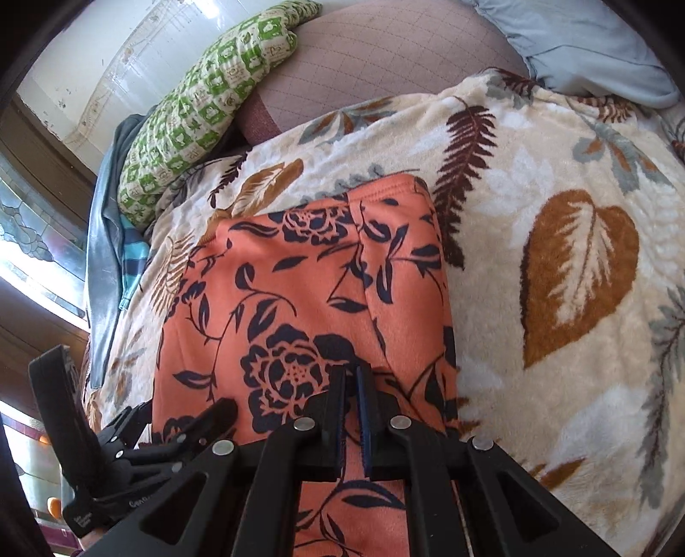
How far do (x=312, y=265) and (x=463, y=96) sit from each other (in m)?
0.279

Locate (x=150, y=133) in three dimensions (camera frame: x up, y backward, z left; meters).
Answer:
(0.336, -0.329, 0.392)

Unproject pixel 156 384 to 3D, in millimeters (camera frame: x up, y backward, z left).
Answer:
(-67, -164, 154)

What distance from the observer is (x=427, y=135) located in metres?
0.250

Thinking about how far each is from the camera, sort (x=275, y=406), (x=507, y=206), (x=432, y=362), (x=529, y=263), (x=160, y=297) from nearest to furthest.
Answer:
(x=432, y=362) < (x=275, y=406) < (x=529, y=263) < (x=507, y=206) < (x=160, y=297)

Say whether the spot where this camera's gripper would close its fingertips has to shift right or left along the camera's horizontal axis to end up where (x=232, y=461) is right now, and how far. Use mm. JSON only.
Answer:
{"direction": "left", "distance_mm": 33}

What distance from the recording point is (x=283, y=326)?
14.9 centimetres

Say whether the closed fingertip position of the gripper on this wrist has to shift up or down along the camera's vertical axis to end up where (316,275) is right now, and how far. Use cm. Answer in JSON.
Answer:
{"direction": "up", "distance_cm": 5.2}

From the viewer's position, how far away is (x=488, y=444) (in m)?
0.062

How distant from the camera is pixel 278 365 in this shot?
0.462 ft

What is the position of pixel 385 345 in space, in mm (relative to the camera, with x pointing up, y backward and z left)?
(-19, -114, -17)

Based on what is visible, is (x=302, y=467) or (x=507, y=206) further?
(x=507, y=206)

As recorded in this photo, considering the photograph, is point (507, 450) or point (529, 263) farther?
point (529, 263)

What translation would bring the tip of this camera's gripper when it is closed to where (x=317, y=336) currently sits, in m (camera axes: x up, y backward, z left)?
(0.018, -0.010, 0.017)

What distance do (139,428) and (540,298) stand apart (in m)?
0.327

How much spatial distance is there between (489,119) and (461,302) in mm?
239

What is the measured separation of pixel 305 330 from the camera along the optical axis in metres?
0.143

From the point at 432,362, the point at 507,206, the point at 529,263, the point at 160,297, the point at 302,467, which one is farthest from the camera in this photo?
the point at 160,297

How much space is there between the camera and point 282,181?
31.2 cm

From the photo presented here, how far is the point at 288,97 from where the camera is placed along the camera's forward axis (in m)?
0.346

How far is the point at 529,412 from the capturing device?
0.116 m

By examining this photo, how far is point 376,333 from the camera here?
0.396 ft

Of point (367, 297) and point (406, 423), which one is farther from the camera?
point (367, 297)

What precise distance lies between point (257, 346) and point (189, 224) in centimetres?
36.6

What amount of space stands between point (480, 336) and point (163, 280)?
422mm

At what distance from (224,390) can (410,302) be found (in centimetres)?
12.6

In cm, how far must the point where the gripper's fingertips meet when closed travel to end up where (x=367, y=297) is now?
4.0
